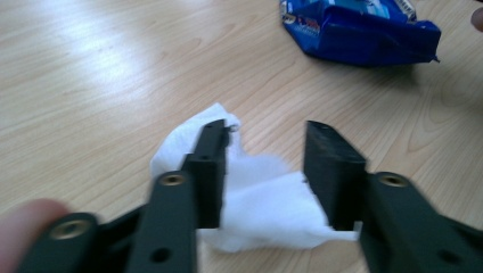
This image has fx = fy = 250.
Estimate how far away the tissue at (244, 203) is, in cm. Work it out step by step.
True size: about 7.4 cm
Edges: (205, 240), (286, 164)
Apparent size = sqrt((286 - 205)^2 + (240 - 164)^2) = 111 px
Depth = focal length * true size / apparent size = 250 * 7.4 / 111 = 16.7 cm
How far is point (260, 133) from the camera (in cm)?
19.1
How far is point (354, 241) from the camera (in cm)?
14.4
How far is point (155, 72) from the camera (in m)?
0.230
